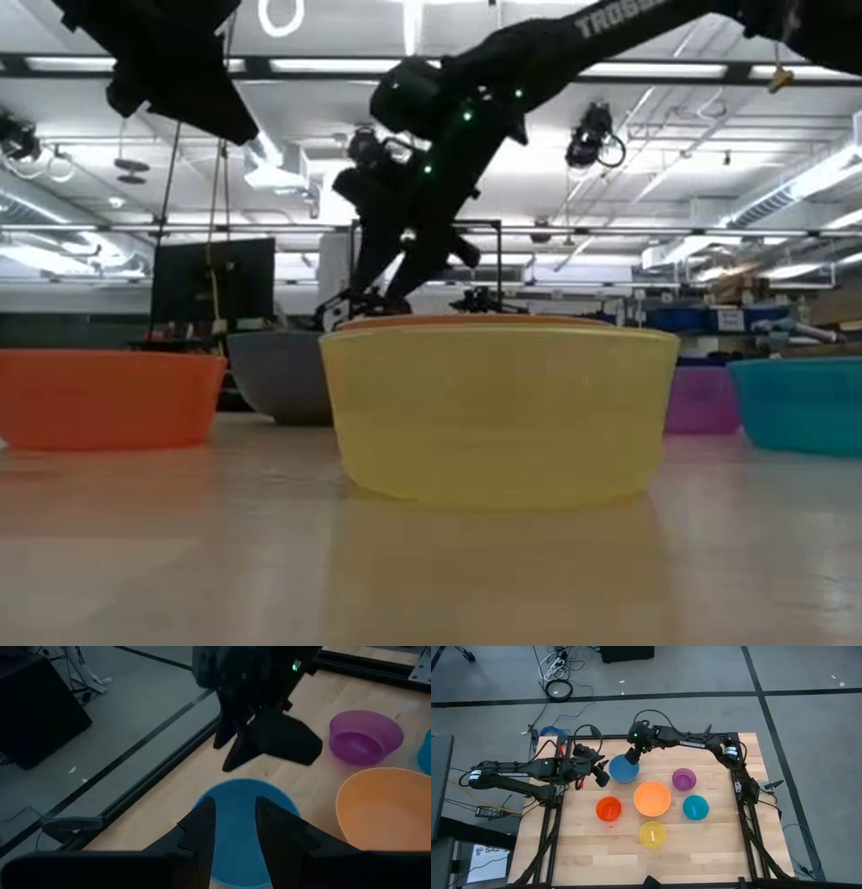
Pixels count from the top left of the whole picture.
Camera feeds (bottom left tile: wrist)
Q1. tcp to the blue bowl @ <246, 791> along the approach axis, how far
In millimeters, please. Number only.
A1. 204

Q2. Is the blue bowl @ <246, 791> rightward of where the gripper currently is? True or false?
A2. true

